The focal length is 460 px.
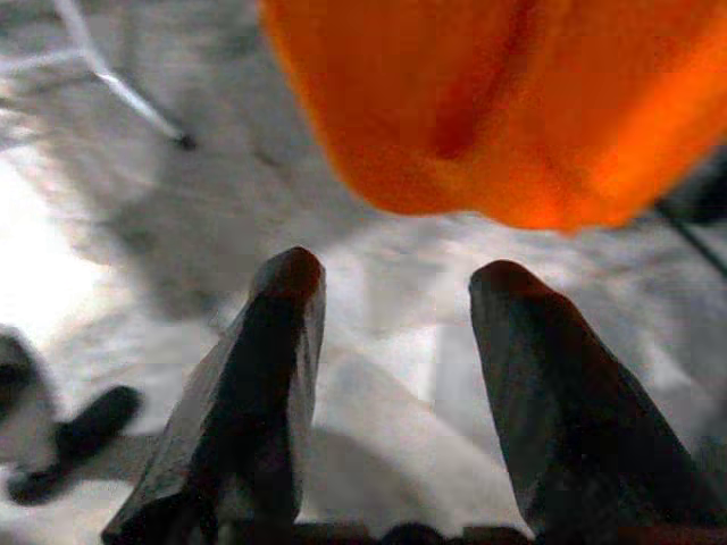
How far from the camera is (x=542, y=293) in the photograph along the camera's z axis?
83 mm

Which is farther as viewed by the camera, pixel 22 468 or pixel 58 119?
pixel 58 119

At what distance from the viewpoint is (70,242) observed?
82.5 cm

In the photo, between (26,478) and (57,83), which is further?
(57,83)

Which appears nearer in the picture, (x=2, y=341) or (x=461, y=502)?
(x=2, y=341)

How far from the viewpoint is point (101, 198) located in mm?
869

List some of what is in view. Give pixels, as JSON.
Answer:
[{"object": "orange fabric", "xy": [500, 103]}]

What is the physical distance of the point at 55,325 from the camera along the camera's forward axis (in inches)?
29.47

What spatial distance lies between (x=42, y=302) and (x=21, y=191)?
9.47 inches

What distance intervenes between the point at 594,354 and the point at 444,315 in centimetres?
80.8

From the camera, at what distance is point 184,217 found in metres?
0.88

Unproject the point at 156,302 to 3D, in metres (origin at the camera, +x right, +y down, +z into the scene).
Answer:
(-0.362, 0.062, 0.798)

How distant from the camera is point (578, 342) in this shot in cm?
6.9

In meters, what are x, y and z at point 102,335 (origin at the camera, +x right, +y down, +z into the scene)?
(-0.429, 0.113, 0.752)

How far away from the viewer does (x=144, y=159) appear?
0.92 metres

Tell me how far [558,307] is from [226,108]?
1054 mm

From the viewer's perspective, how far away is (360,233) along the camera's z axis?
0.92 meters

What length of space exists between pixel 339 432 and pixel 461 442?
0.665ft
